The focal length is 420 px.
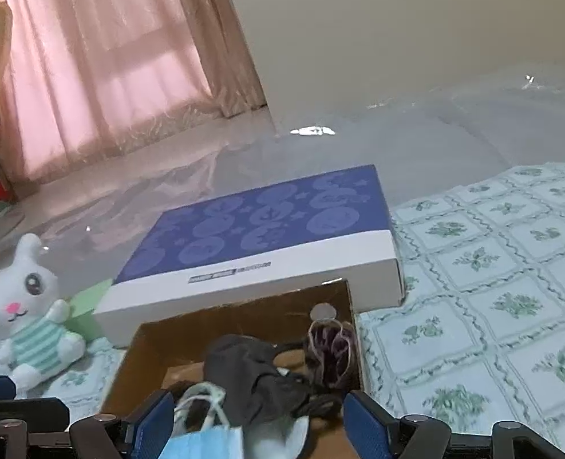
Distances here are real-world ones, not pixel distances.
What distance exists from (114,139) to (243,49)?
0.736 meters

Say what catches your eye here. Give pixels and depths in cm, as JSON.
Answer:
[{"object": "open cardboard box", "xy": [145, 352], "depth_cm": 40.0}, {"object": "white plush rabbit", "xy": [28, 307], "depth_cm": 45.7}, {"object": "dark grey cloth", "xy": [254, 376], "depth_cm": 31.0}, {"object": "green block", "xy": [84, 312], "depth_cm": 51.8}, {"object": "purple scrunchie", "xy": [331, 347], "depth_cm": 33.4}]

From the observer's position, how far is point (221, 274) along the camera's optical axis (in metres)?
0.464

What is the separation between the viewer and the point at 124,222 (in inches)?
36.00

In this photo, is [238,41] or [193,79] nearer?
[238,41]

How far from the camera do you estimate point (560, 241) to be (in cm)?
42.1

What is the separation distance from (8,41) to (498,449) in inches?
73.44

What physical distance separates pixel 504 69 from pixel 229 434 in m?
1.337

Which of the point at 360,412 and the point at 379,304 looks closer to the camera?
the point at 360,412

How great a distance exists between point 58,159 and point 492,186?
2.014 meters

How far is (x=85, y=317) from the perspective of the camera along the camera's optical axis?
0.519m

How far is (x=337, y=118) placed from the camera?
116.7cm

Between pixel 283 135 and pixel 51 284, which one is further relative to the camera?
pixel 283 135

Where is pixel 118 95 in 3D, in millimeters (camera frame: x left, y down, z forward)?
(754, -654, 1864)

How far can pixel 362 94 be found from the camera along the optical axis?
4.010ft

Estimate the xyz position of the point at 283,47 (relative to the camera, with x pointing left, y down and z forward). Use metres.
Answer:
(-0.007, -0.524, 1.158)

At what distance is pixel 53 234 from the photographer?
1.043 metres

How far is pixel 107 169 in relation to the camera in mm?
1719
